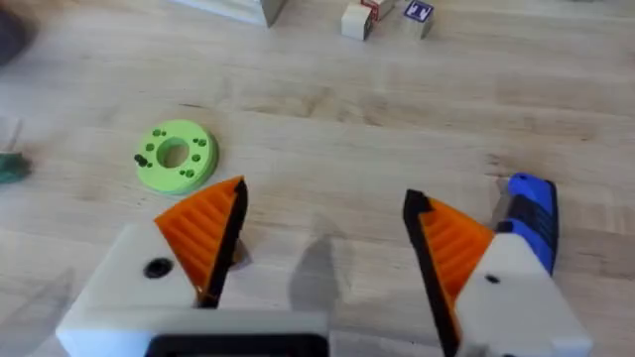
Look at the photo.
<question>Width across the lime green disc, please. In cm, please.</question>
<answer>8.7 centimetres</answer>
